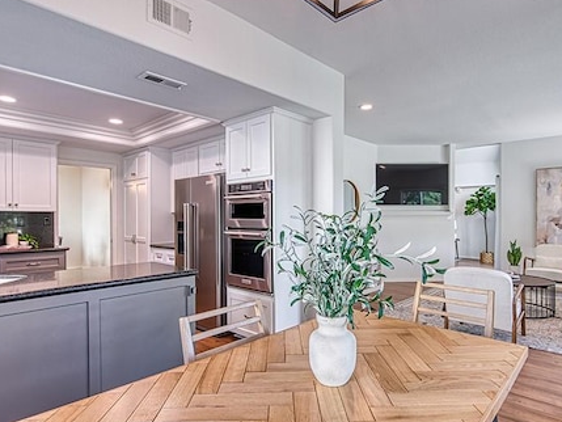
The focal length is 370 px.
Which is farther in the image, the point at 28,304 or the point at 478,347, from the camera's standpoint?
the point at 28,304

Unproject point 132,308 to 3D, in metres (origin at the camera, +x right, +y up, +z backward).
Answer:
(-0.91, -0.61, -2.26)

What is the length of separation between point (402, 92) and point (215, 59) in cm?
260

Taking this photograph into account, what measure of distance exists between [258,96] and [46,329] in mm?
2179

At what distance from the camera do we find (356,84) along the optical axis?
402 centimetres

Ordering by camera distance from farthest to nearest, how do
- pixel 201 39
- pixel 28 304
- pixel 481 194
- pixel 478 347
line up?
pixel 481 194, pixel 201 39, pixel 28 304, pixel 478 347

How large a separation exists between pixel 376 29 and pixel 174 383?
2762 millimetres

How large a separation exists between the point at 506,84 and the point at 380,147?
3.44m

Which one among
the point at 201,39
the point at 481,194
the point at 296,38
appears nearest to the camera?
the point at 201,39

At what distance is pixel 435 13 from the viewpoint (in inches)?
105

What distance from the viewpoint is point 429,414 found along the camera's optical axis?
1.01 metres

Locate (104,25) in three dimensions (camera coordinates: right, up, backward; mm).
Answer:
(-921, 960, -1974)

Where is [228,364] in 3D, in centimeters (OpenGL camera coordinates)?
(-19, -57, -134)

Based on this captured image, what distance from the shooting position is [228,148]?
390cm

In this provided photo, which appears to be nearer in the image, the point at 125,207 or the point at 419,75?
the point at 419,75

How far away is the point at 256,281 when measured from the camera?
11.8 ft

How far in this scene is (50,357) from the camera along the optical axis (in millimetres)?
1893

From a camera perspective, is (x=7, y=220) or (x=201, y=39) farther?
(x=7, y=220)

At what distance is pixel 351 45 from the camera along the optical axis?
3.09 m

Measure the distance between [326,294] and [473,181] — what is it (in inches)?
414

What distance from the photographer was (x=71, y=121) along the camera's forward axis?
4743 millimetres

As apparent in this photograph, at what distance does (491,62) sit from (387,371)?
11.0 ft

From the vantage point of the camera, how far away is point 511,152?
715 cm
